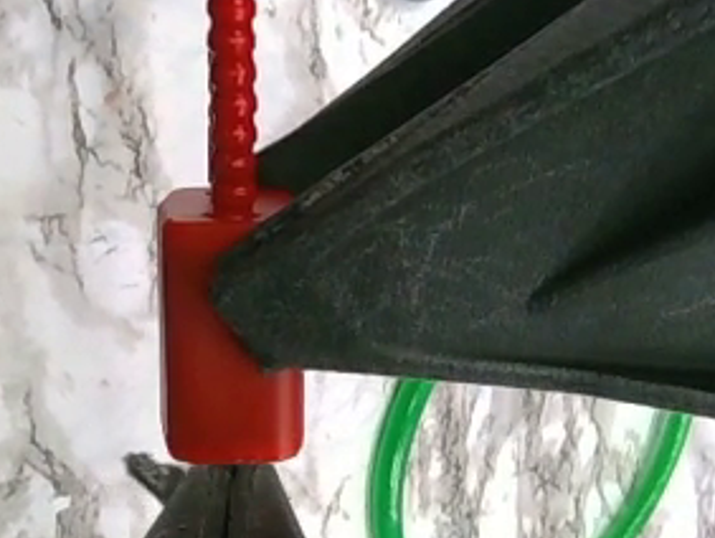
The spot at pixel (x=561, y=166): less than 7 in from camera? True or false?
true
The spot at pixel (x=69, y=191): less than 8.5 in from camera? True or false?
false
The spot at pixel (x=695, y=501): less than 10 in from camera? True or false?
false
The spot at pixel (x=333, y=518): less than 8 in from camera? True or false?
false
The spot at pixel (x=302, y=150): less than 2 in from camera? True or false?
false
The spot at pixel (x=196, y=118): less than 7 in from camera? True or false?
false
